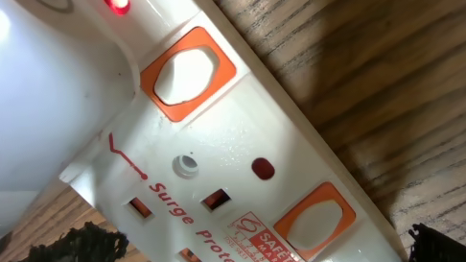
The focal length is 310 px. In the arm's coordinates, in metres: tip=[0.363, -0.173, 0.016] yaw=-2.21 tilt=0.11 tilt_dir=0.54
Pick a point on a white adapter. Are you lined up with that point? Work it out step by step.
White adapter: pixel (17, 102)
Where the gripper would land: (263, 243)
Error right in the image ≈ -0.036 m
Error up in the image ≈ 0.053 m
Image right, in the arm's axes = (cos(yaw), sin(yaw)) = (cos(-2.21), sin(-2.21)) = (-0.597, -0.803)
Image up, in the arm's axes = (-sin(yaw), cos(yaw)) = (0.803, -0.597)
Move = error right × image right + error up × image up = -0.036 × (-0.597, -0.803) + 0.053 × (0.803, -0.597) = (0.064, -0.003) m
New position = tip + move = (0.363, -0.173) + (0.064, -0.003) = (0.427, -0.176) m
Distance to move = √(0.064² + (-0.003)²) = 0.064 m
Lined up (within 0.02 m)? 0.064 ≥ 0.02, so no
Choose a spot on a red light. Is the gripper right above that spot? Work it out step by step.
Red light: pixel (116, 0)
Where the gripper would land: (263, 243)
Error right in the image ≈ -0.035 m
Error up in the image ≈ 0.069 m
Image right, in the arm's axes = (cos(yaw), sin(yaw)) = (cos(-2.21), sin(-2.21)) = (-0.597, -0.803)
Image up, in the arm's axes = (-sin(yaw), cos(yaw)) = (0.803, -0.597)
Move = error right × image right + error up × image up = -0.035 × (-0.597, -0.803) + 0.069 × (0.803, -0.597) = (0.076, -0.013) m
New position = tip + move = (0.363, -0.173) + (0.076, -0.013) = (0.439, -0.186) m
Distance to move = √(0.076² + (-0.013)²) = 0.077 m
Lined up (within 0.02 m)? 0.077 ≥ 0.02, so no
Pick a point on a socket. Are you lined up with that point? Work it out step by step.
Socket: pixel (246, 178)
Where the gripper would land: (263, 243)
Error right in the image ≈ -0.005 m
Error up in the image ≈ 0.024 m
Image right, in the arm's axes = (cos(yaw), sin(yaw)) = (cos(-2.21), sin(-2.21)) = (-0.597, -0.803)
Image up, in the arm's axes = (-sin(yaw), cos(yaw)) = (0.803, -0.597)
Move = error right × image right + error up × image up = -0.005 × (-0.597, -0.803) + 0.024 × (0.803, -0.597) = (0.022, -0.010) m
New position = tip + move = (0.363, -0.173) + (0.022, -0.010) = (0.385, -0.183) m
Distance to move = √(0.022² + (-0.010)²) = 0.024 m
Lined up (within 0.02 m)? 0.024 ≥ 0.02, so no
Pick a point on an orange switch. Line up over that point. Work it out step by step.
Orange switch: pixel (188, 72)
Where the gripper would land: (263, 243)
Error right in the image ≈ -0.020 m
Error up in the image ≈ 0.051 m
Image right, in the arm's axes = (cos(yaw), sin(yaw)) = (cos(-2.21), sin(-2.21)) = (-0.597, -0.803)
Image up, in the arm's axes = (-sin(yaw), cos(yaw)) = (0.803, -0.597)
Move = error right × image right + error up × image up = -0.020 × (-0.597, -0.803) + 0.051 × (0.803, -0.597) = (0.053, -0.014) m
New position = tip + move = (0.363, -0.173) + (0.053, -0.014) = (0.416, -0.187) m
Distance to move = √(0.053² + (-0.014)²) = 0.055 m
Lined up before the move (within 0.02 m)? 0.055 ≥ 0.02, so no
